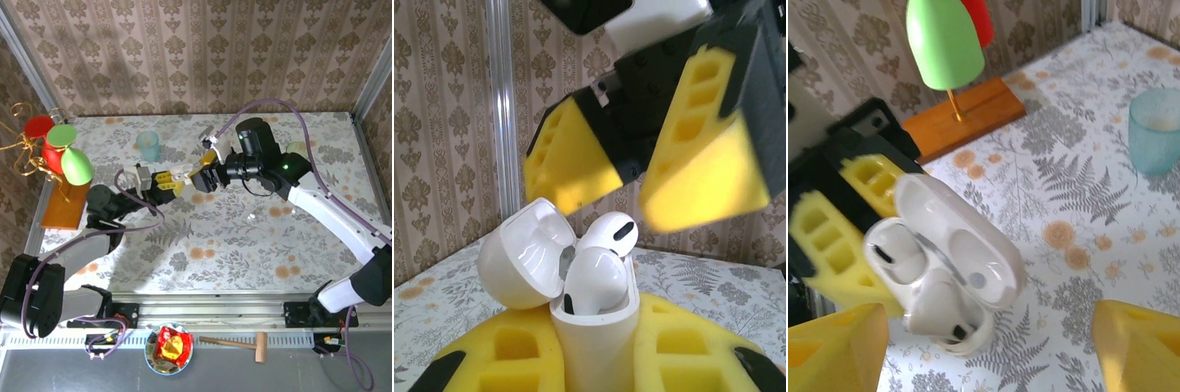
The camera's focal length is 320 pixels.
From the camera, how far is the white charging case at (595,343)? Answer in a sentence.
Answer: It's roughly 69mm from the lens.
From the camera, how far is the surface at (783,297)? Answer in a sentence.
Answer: It's roughly 573mm from the lens.
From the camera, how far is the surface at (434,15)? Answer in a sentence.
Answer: It's roughly 641mm from the lens.
